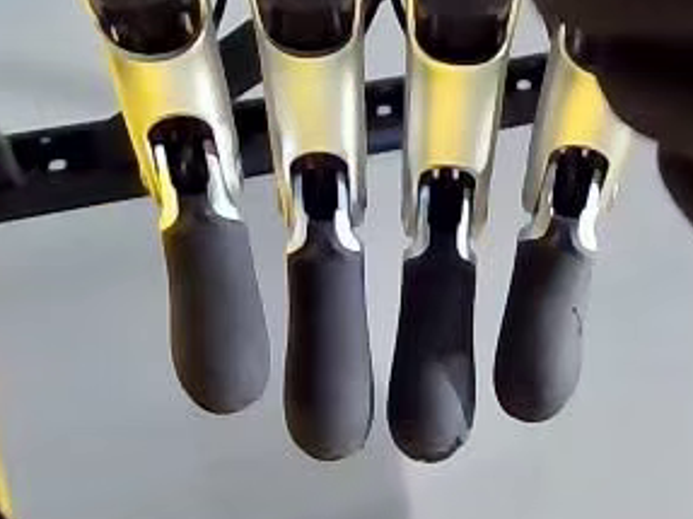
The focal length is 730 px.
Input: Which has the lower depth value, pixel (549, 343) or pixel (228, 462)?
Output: pixel (549, 343)
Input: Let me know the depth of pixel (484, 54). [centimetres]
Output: 12.6 cm
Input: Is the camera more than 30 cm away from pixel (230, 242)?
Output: no
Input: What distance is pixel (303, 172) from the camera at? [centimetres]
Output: 14.2 cm
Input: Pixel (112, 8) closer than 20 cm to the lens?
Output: yes
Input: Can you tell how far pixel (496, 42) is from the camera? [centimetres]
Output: 12.4 cm
